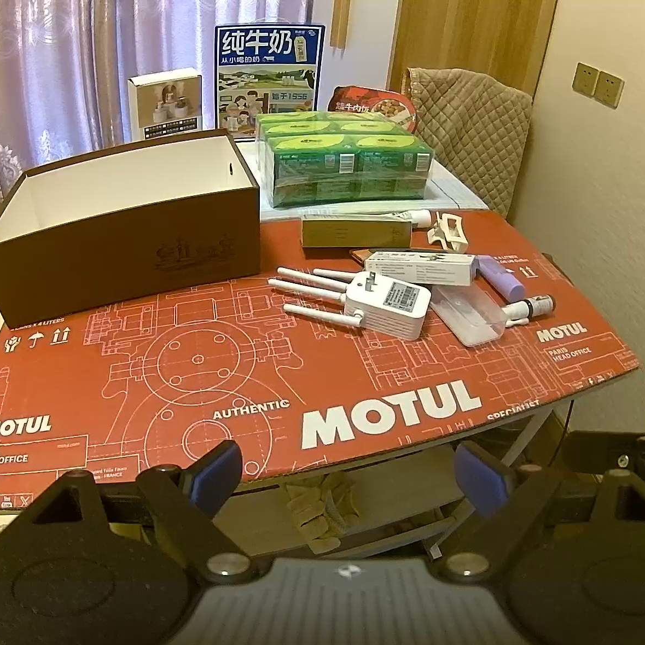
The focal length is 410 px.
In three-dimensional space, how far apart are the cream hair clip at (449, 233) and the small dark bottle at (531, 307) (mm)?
169
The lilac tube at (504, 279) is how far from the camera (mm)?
496
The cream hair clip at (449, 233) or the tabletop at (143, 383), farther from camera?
cream hair clip
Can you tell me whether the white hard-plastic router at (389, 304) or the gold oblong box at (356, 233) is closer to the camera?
white hard-plastic router
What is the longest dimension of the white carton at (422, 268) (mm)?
132
